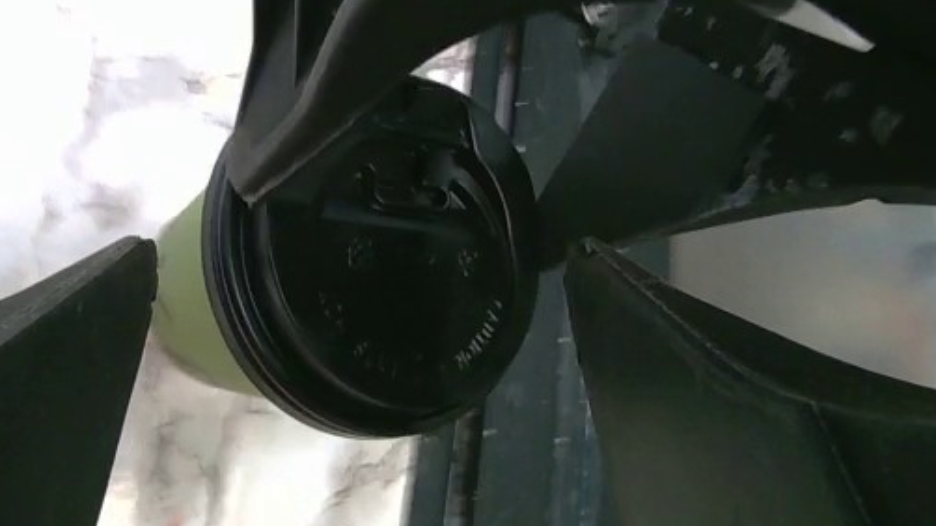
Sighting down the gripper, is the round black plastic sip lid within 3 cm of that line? yes
